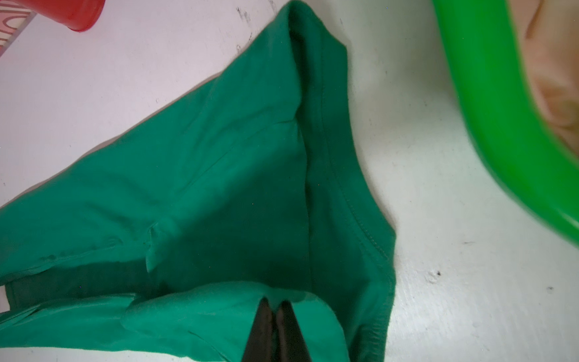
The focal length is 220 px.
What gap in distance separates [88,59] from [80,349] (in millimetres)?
376

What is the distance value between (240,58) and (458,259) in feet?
0.67

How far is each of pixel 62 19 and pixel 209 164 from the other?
23.3 centimetres

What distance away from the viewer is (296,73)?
155mm

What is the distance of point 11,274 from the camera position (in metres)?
0.33

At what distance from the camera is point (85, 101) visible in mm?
254

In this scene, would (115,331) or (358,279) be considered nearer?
(358,279)

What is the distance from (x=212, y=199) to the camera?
7.85 inches

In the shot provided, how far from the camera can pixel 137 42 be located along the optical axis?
0.726 feet

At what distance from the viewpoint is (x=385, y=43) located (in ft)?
0.51

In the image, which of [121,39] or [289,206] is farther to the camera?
[121,39]

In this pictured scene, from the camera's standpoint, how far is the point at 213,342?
21.0 cm

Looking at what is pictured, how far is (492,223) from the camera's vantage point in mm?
149

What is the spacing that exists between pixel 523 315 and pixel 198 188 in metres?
0.25

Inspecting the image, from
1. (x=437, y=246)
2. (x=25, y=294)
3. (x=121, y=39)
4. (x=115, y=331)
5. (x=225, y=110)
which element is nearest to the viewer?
(x=437, y=246)

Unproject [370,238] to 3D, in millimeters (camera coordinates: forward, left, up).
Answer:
(161, -56, -38)

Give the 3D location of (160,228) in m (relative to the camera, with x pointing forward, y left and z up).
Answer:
(0.223, 0.135, -0.047)
